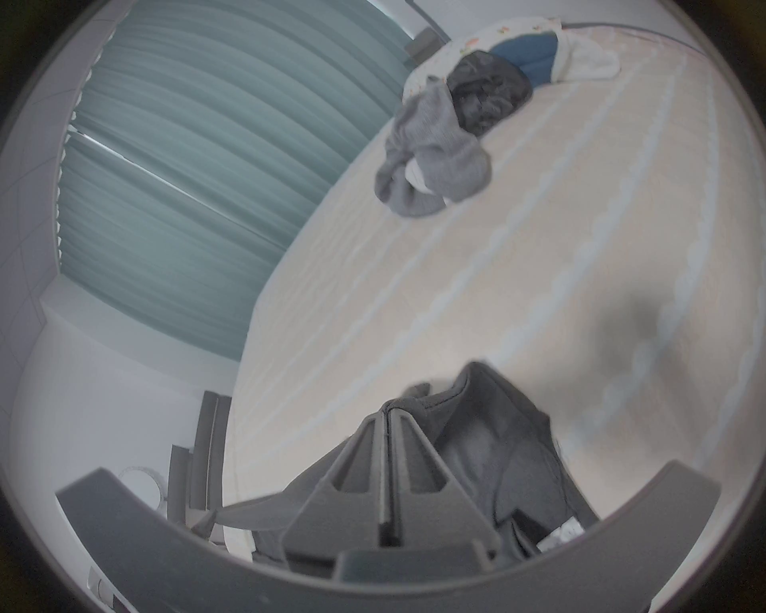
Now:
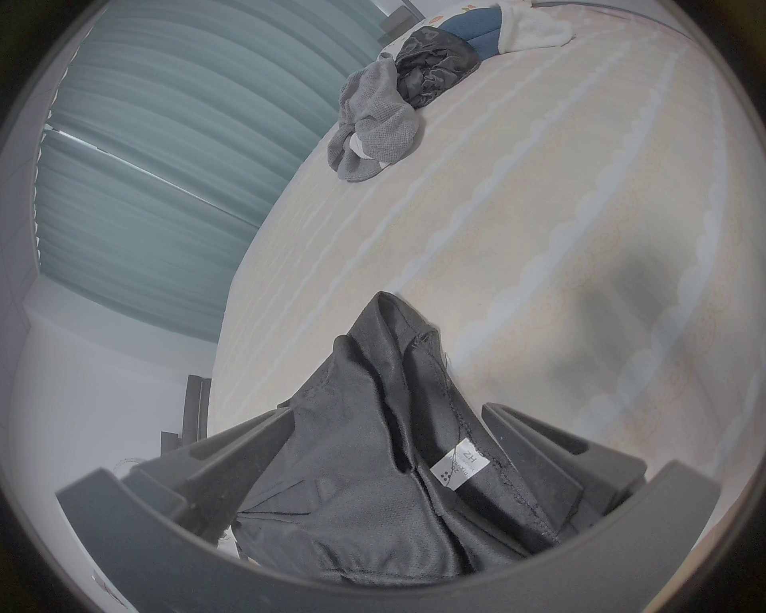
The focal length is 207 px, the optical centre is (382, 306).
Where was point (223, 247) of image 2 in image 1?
[246, 266]
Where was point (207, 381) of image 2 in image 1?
[225, 399]
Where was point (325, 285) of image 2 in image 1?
[389, 338]
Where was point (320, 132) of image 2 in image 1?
[346, 154]
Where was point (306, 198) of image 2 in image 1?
[344, 227]
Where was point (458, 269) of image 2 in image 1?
[569, 348]
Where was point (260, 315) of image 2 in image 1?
[295, 350]
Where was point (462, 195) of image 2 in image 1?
[562, 258]
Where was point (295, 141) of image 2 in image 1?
[321, 164]
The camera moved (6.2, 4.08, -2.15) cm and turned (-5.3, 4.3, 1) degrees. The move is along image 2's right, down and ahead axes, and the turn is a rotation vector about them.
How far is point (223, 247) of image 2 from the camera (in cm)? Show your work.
Match in image 1: (246, 266)
Lens distortion: too large to triangulate
Estimated depth ≈ 137.3 cm
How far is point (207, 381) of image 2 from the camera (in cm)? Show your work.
Match in image 1: (225, 399)
Lens distortion: too large to triangulate
Estimated depth ≈ 177.1 cm
